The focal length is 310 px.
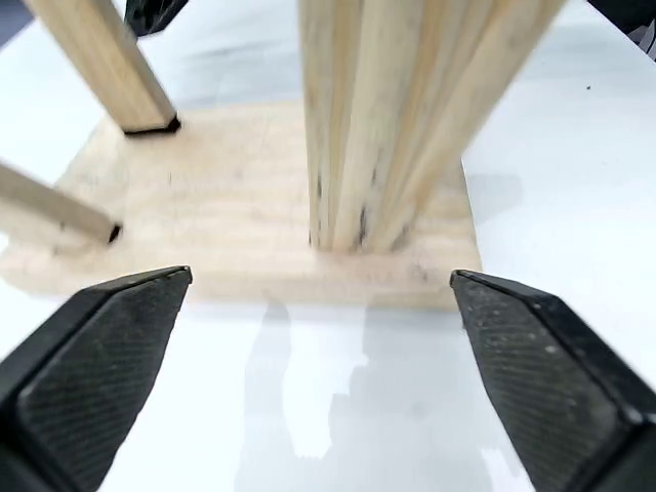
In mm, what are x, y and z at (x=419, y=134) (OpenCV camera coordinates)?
(24, -34, 83)

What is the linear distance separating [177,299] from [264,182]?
0.093 m

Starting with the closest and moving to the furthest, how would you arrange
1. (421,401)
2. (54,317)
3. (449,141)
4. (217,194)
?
1. (54,317)
2. (449,141)
3. (421,401)
4. (217,194)

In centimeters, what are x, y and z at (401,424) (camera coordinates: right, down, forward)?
(2.8, 6.2, 11.8)

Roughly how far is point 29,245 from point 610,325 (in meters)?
0.275

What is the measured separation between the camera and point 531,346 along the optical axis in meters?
0.063

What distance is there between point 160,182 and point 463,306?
173 mm

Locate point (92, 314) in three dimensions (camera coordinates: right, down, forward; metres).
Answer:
(-0.046, 0.010, 0.061)

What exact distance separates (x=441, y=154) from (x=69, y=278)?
17.7cm

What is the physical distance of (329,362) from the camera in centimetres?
13.3

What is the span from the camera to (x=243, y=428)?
4.89 inches

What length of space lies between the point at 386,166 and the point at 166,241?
117mm

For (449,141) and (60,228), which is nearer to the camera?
(449,141)

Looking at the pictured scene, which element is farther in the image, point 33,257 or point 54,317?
point 33,257

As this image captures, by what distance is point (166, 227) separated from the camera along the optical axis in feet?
0.528

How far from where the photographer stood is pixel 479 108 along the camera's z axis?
0.076 m

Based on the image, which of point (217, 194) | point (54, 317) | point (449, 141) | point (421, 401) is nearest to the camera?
point (54, 317)

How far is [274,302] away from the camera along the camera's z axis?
0.496ft

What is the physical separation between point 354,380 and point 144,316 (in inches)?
3.31

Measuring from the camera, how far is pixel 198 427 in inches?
4.98

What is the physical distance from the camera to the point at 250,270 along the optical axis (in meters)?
0.142

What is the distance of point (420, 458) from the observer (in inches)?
4.40

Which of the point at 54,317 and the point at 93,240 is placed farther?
the point at 93,240
